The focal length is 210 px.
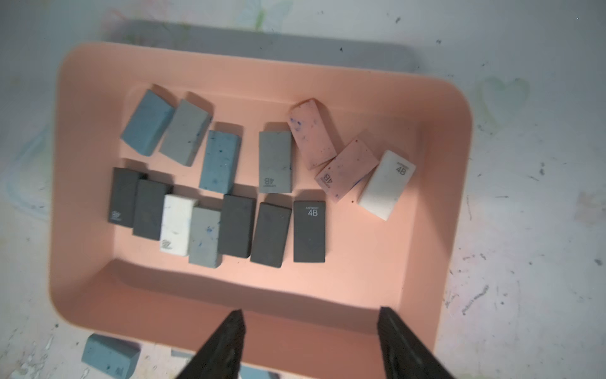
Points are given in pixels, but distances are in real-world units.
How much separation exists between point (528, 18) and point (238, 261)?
0.286 meters

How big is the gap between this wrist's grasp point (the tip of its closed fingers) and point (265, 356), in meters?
0.083

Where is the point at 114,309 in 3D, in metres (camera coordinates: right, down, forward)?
(-0.152, 0.085, 0.170)

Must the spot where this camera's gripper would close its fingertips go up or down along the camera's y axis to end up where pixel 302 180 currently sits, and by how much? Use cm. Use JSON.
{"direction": "up", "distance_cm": 6.2}

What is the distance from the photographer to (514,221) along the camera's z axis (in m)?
0.166

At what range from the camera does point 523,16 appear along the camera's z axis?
6.27 inches

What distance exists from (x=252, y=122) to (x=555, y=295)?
272 millimetres

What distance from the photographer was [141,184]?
0.577ft

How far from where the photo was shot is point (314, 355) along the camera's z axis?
0.156m

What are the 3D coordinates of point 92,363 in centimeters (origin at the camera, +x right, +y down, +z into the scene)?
(-19.3, 14.2, 19.3)

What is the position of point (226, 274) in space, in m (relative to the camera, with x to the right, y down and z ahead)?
(-0.068, 0.064, 0.185)

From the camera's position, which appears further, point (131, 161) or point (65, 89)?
point (131, 161)

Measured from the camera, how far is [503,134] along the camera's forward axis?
16.4cm

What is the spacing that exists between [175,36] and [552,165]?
31.7 centimetres

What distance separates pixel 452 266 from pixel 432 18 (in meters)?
0.182

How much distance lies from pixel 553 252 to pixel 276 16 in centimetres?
27.9

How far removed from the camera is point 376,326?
0.176m

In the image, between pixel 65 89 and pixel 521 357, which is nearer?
pixel 65 89

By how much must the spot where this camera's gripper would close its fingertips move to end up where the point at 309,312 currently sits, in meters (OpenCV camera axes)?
(0.003, 0.042, 0.085)

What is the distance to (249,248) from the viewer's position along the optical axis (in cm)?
17.1

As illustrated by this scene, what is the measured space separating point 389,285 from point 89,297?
246mm

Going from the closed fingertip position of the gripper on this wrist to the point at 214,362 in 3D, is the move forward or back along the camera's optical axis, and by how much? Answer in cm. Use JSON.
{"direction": "back", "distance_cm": 2.9}

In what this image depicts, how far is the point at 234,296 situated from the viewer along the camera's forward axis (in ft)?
0.607

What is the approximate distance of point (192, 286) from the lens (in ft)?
0.616
